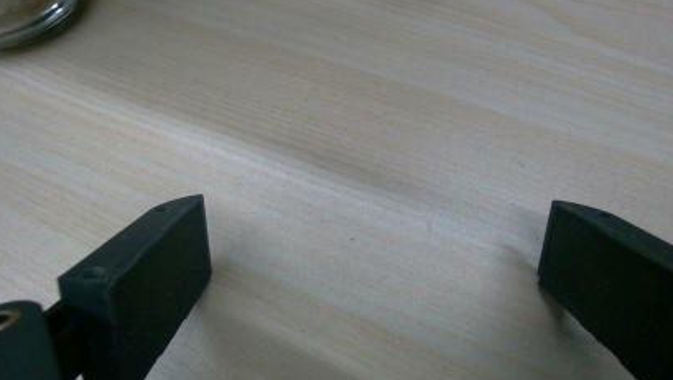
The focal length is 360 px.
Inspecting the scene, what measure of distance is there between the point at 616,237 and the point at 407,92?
0.380 ft

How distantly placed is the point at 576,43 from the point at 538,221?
11.4 cm

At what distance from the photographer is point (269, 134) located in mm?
162

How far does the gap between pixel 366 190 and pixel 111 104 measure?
0.422 feet

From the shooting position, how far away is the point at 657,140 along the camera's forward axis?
0.523ft

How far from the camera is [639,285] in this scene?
7.1cm

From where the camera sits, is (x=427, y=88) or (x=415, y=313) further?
(x=427, y=88)

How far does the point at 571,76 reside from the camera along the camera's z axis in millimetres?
178

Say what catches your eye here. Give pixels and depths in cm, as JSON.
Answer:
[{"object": "jar", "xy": [30, 15], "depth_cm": 18.8}]

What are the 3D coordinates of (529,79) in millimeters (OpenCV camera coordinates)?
(97, -55, 177)

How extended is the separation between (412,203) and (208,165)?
8.8 centimetres

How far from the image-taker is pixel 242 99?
0.563 ft

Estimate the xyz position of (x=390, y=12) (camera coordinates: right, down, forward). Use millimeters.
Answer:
(31, -101, 202)

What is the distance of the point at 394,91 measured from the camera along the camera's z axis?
0.569 feet

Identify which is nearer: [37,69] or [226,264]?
[226,264]

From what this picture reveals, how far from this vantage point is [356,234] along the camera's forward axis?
0.456ft

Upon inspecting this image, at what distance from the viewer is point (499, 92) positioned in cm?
17.3

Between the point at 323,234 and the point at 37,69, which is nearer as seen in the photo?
the point at 323,234
